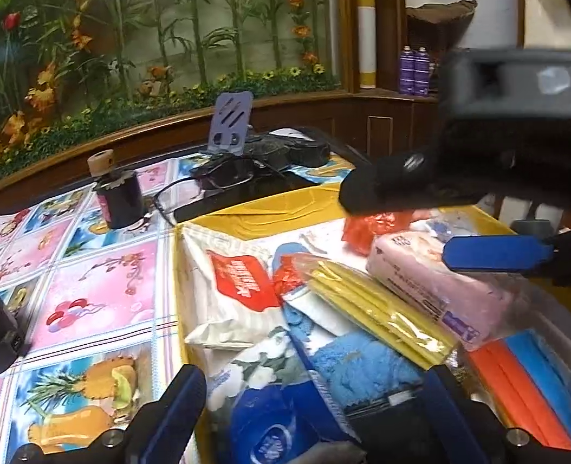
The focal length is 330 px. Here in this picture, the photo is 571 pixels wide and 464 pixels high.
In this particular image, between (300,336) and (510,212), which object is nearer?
(300,336)

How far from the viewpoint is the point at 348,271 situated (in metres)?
0.179

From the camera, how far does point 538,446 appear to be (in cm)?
5.1

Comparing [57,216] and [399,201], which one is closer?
[399,201]

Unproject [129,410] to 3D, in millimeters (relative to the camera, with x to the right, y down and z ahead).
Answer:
(-96, 102, 163)

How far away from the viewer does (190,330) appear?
0.167 m

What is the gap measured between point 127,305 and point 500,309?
0.265 m

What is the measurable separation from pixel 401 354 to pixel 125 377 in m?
0.170

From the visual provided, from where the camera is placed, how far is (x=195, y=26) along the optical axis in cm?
111.0

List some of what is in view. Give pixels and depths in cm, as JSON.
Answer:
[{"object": "blue towel", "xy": [360, 362], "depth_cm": 14.1}, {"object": "yellow-rimmed box", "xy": [261, 210], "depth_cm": 28.0}, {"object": "pink tissue pack", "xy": [429, 281], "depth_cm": 15.7}, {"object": "red label", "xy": [234, 287], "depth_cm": 18.6}, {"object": "yellow pack", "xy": [370, 312], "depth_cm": 15.5}, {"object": "blue-and-white pack", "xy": [272, 434], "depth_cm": 10.9}]

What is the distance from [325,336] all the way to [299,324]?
0.016m

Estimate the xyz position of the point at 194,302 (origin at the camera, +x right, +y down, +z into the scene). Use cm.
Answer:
(-5.5, 4.1, 19.0)

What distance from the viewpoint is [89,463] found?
0.184 ft

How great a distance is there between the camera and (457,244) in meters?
0.160

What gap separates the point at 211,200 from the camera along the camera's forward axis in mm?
382

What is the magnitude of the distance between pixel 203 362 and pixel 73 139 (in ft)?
4.372

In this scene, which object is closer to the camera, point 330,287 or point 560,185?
point 560,185

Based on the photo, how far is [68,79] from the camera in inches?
39.44
